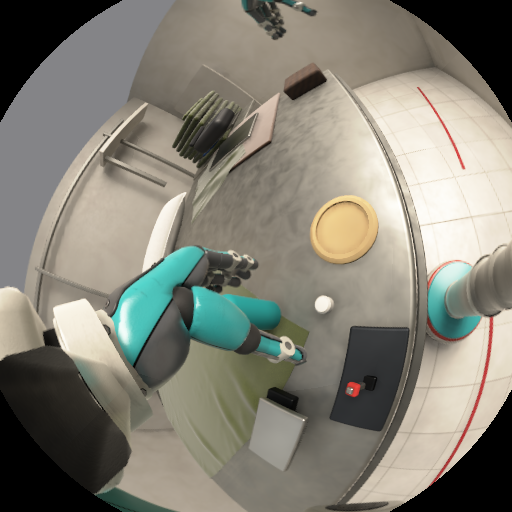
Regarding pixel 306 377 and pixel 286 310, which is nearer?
pixel 306 377

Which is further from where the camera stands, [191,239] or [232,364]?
[191,239]

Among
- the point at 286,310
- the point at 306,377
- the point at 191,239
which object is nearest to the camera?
the point at 306,377

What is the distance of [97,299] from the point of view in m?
1.239

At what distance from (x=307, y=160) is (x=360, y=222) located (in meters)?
0.257

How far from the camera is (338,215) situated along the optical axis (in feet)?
0.987

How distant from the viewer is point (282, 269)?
0.370 metres

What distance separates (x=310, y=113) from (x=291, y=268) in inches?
23.00

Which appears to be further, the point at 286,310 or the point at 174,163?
the point at 174,163

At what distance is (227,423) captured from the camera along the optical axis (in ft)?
1.026

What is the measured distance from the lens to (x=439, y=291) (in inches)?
17.19

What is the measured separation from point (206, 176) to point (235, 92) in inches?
65.59

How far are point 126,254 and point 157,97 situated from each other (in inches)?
100.91

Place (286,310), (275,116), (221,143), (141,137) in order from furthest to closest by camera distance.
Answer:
(141,137) > (221,143) > (275,116) > (286,310)

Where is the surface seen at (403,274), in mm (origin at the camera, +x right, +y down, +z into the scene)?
(214, 27, 188)

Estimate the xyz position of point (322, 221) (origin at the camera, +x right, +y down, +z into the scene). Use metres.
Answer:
(0.133, -0.069, 0.325)

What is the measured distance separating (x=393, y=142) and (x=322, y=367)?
5.271 feet

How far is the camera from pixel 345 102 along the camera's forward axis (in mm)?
354

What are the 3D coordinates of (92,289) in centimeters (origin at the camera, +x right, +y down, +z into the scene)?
(-156.6, 32.1, 112.0)

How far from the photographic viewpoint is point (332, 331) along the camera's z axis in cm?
24.6

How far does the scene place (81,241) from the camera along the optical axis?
1164 millimetres

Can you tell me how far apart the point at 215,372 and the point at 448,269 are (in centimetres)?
100.4

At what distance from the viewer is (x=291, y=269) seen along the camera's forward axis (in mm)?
352
